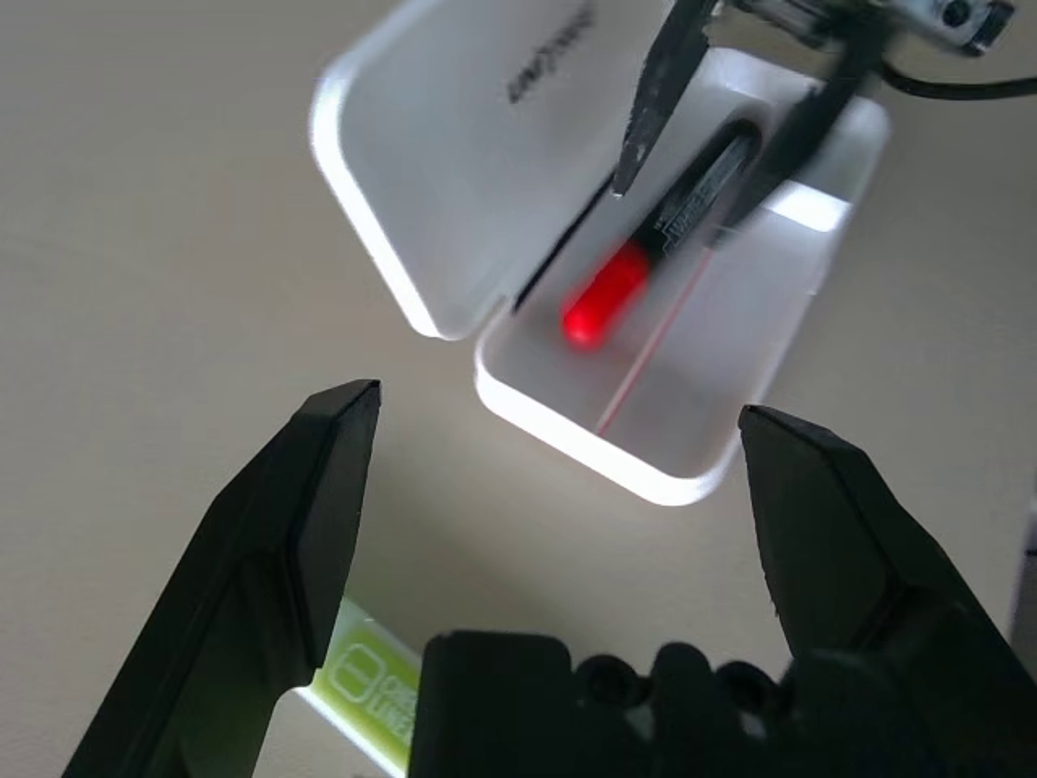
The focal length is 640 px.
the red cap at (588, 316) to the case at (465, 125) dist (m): 0.070
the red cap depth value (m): 0.209
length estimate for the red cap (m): 0.040
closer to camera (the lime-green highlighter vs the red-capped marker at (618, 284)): lime-green highlighter
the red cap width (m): 0.013
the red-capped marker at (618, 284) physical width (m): 0.014
